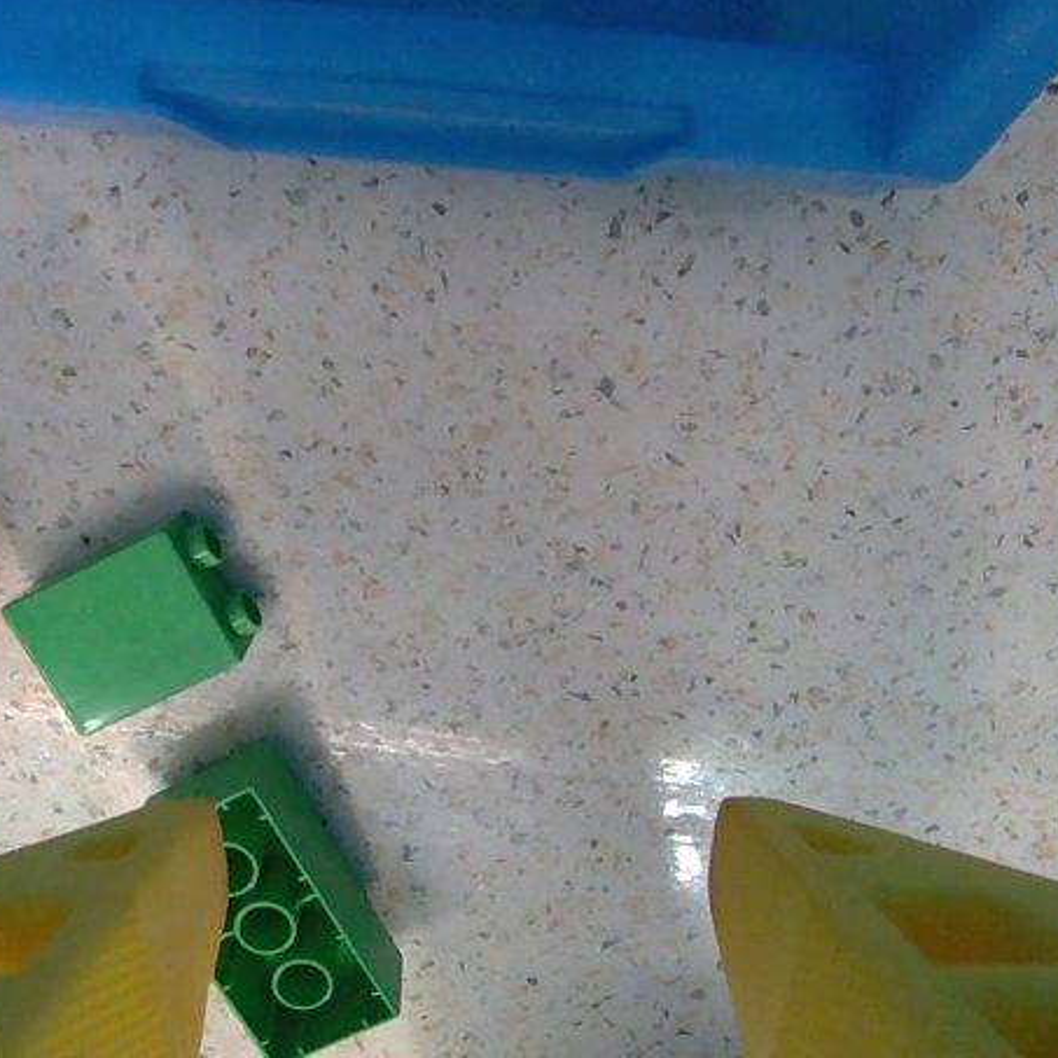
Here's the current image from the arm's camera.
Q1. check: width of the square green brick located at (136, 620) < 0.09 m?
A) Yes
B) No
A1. A)

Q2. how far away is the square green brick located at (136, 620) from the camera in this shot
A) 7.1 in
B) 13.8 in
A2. A)

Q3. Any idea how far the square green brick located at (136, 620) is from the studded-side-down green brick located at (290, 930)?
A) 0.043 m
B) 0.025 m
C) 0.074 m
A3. C)

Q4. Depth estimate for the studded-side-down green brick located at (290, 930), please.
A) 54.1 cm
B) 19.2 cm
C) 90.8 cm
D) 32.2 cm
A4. B)

